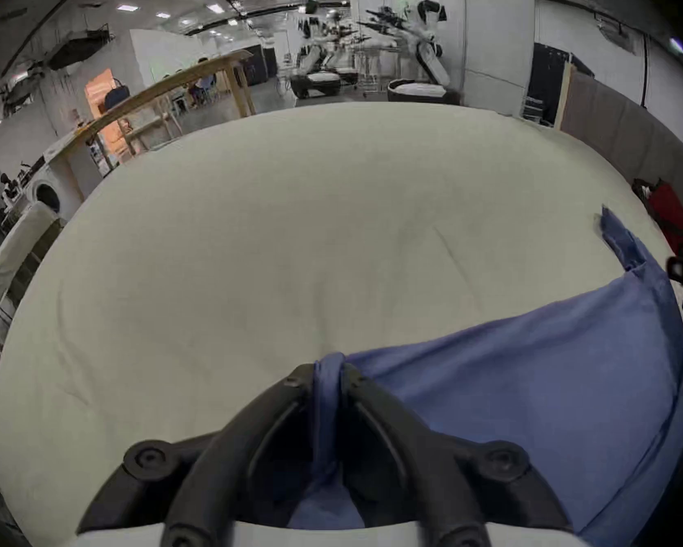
viewer distance to the surface at x=205, y=348 = 16.0 cm
the surface at x=469, y=202 range from camera = 26.3 cm
camera depth of the surface at x=407, y=146 = 37.5 cm
